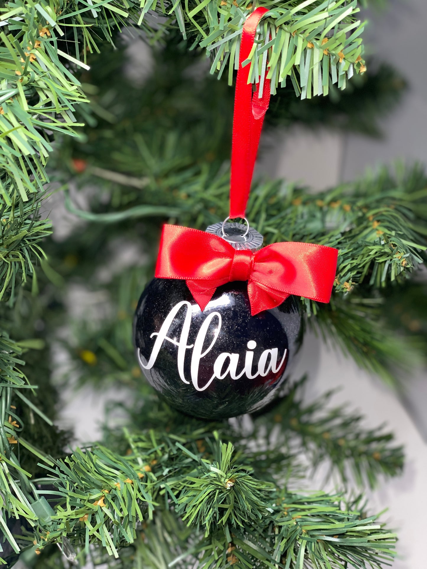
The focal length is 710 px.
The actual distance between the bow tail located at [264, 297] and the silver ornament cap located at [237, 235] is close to 0.04 m.
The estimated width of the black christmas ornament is 0.08 m.
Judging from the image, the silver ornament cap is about 0.03 m long.
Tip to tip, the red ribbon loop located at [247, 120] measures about 0.10 m.
